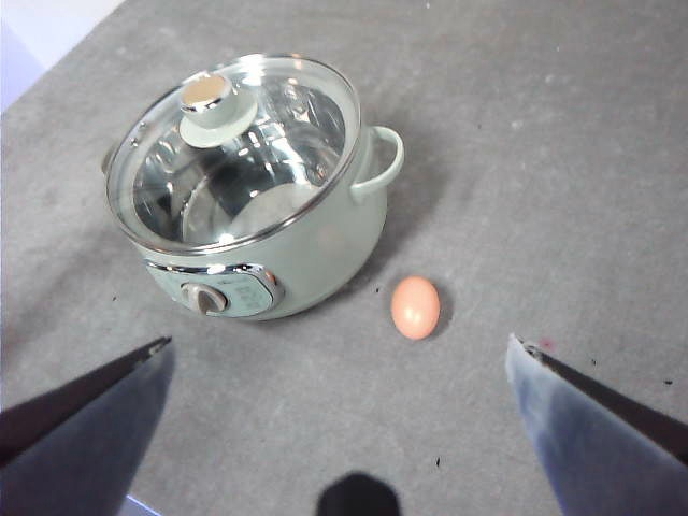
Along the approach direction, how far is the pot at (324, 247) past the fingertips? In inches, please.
about 10.5 inches
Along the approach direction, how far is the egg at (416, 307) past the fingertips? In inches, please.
about 10.0 inches
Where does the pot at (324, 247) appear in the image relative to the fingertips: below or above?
above
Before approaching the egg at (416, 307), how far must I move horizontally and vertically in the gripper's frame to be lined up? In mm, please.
55 millimeters right and 118 millimeters down
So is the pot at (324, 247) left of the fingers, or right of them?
left
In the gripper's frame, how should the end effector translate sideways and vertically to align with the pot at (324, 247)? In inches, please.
0.9 inches left and 2.7 inches down
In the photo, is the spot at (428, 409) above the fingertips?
no
